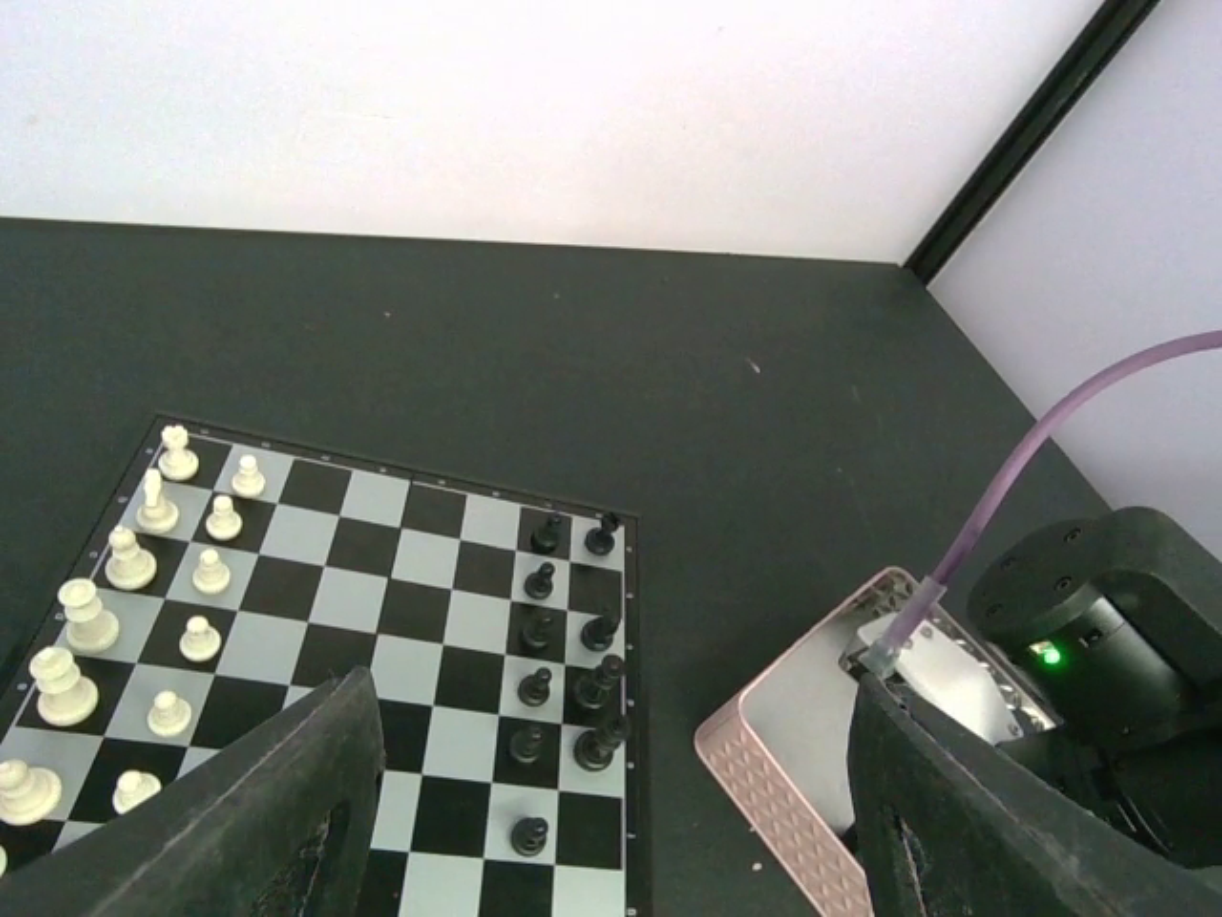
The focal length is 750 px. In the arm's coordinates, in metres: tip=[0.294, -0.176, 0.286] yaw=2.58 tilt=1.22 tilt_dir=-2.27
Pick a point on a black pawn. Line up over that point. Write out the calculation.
Black pawn: at (537, 587)
Where the gripper would land: below the image
Gap right in the image ≈ 0.042 m
Gap up in the image ≈ 0.183 m
Image right, in the arm's axes = (cos(yaw), sin(yaw)) = (cos(2.58), sin(2.58)) = (-0.846, 0.533)
Image up, in the arm's axes = (-sin(yaw), cos(yaw)) = (-0.533, -0.846)
Move = gap right × image right + gap up × image up = 0.042 × (-0.846, 0.533) + 0.183 × (-0.533, -0.846) = (-0.133, -0.132) m
Target = tip + move = (0.294, -0.176) + (-0.133, -0.132) = (0.161, -0.308) m
Length of the move = √((-0.133)² + (-0.132)²) = 0.187 m
Lined up before moving (within 0.02 m)? 0.187 ≥ 0.02, so no
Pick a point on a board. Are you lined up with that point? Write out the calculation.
Board: at (388, 568)
Where the gripper would land: below the image
Gap right in the image ≈ -0.037 m
Gap up in the image ≈ 0.180 m
Image right, in the arm's axes = (cos(yaw), sin(yaw)) = (cos(2.58), sin(2.58)) = (-0.846, 0.533)
Image up, in the arm's axes = (-sin(yaw), cos(yaw)) = (-0.533, -0.846)
Move = gap right × image right + gap up × image up = -0.037 × (-0.846, 0.533) + 0.180 × (-0.533, -0.846) = (-0.065, -0.172) m
Target = tip + move = (0.294, -0.176) + (-0.065, -0.172) = (0.229, -0.348) m
Length of the move = √((-0.065)² + (-0.172)²) = 0.184 m
Lined up (within 0.02 m)? 0.184 ≥ 0.02, so no
